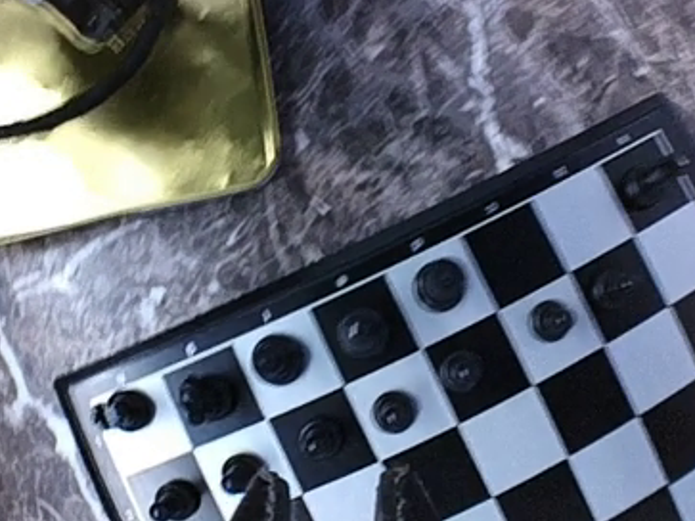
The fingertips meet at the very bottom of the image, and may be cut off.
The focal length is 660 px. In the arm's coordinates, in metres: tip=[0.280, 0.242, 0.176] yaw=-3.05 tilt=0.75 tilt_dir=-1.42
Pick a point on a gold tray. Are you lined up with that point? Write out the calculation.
Gold tray: pixel (188, 135)
Where the gripper would land if it went straight down: (356, 424)
Offset right in the image ≈ -0.071 m
Offset up in the image ≈ 0.119 m
Image right, in the arm's axes = (cos(yaw), sin(yaw)) = (cos(-3.05), sin(-3.05)) = (-0.996, -0.091)
Image up, in the arm's axes = (-sin(yaw), cos(yaw)) = (0.091, -0.996)
Move = offset right * image right + offset up * image up = -0.071 * (-0.996, -0.091) + 0.119 * (0.091, -0.996) = (0.082, -0.112) m
Goal = tip + move = (0.280, 0.242) + (0.082, -0.112) = (0.362, 0.130) m
Length of the move = sqrt(0.082^2 + (-0.112)^2) = 0.139 m
Lined up (within 0.02 m)? 0.139 >= 0.02, so no
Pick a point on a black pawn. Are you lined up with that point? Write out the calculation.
Black pawn: pixel (439, 280)
Where the gripper would land if it went straight down: (356, 424)
Offset right in the image ≈ 0.031 m
Offset up in the image ≈ 0.052 m
Image right, in the arm's axes = (cos(yaw), sin(yaw)) = (cos(-3.05), sin(-3.05)) = (-0.996, -0.091)
Image up, in the arm's axes = (-sin(yaw), cos(yaw)) = (0.091, -0.996)
Move = offset right * image right + offset up * image up = 0.031 * (-0.996, -0.091) + 0.052 * (0.091, -0.996) = (-0.026, -0.055) m
Goal = tip + move = (0.280, 0.242) + (-0.026, -0.055) = (0.254, 0.187) m
Length of the move = sqrt((-0.026)^2 + (-0.055)^2) = 0.061 m
Lined up (within 0.02 m)? 0.061 >= 0.02, so no
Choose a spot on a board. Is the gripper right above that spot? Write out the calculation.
Board: pixel (619, 460)
Where the gripper would land if it went straight down: (356, 424)
Offset right in the image ≈ 0.099 m
Offset up in the image ≈ -0.021 m
Image right, in the arm's axes = (cos(yaw), sin(yaw)) = (cos(-3.05), sin(-3.05)) = (-0.996, -0.091)
Image up, in the arm's axes = (-sin(yaw), cos(yaw)) = (0.091, -0.996)
Move = offset right * image right + offset up * image up = 0.099 * (-0.996, -0.091) + (-0.021) * (0.091, -0.996) = (-0.101, 0.012) m
Goal = tip + move = (0.280, 0.242) + (-0.101, 0.012) = (0.179, 0.254) m
Length of the move = sqrt((-0.101)^2 + 0.012^2) = 0.102 m
Lined up (within 0.02 m)? 0.102 >= 0.02, so no
